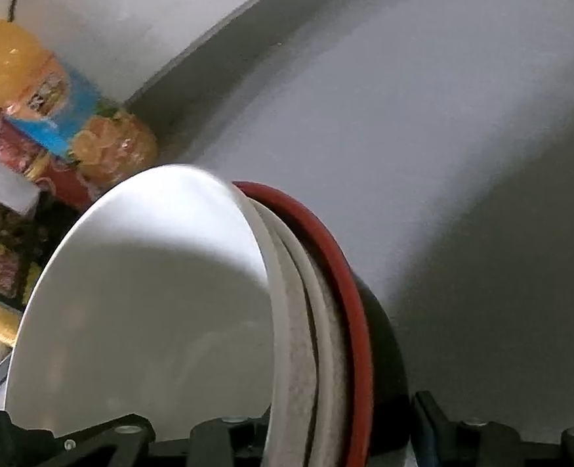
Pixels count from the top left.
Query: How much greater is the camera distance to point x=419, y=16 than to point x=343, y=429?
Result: 10.2 in
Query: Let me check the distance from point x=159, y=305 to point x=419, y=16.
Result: 12.1 in
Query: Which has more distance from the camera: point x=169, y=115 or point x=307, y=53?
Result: point x=169, y=115
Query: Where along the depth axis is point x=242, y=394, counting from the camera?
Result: 6.9 in
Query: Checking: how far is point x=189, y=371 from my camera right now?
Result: 7.6 in
